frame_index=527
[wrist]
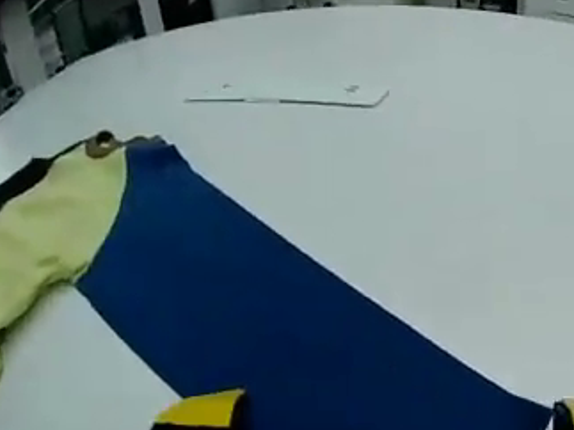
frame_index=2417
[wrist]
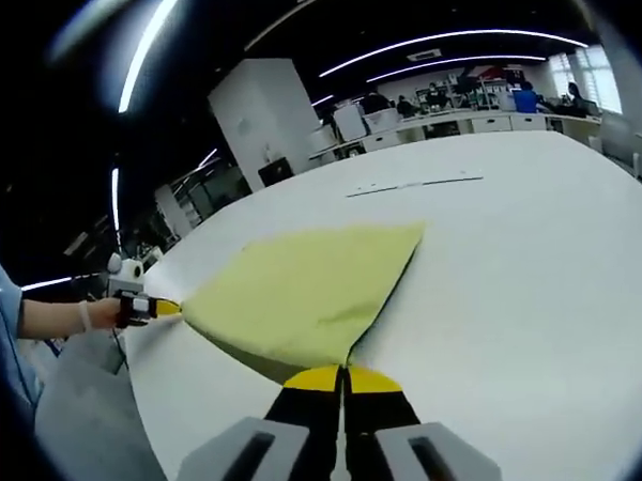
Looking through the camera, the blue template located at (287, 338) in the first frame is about 189 millimeters away.
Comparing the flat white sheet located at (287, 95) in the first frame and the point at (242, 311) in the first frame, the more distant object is the flat white sheet located at (287, 95) in the first frame.
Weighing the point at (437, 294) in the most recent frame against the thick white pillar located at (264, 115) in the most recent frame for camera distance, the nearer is the point at (437, 294) in the most recent frame.
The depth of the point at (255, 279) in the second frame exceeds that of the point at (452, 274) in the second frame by 140 millimeters.
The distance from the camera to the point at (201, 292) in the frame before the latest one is 228 millimeters.
